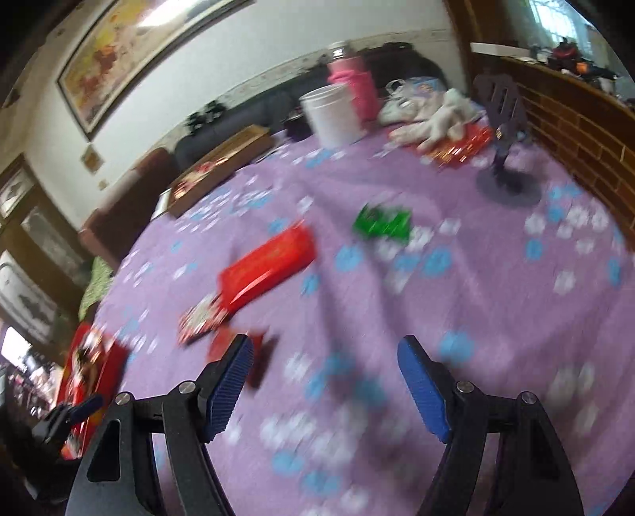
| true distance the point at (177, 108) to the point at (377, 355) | 204 centimetres. |
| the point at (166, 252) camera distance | 40 centimetres. |
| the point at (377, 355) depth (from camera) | 16 centimetres. |
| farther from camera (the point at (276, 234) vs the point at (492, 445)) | The point at (276, 234). |
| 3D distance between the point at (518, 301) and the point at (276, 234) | 26 centimetres. |
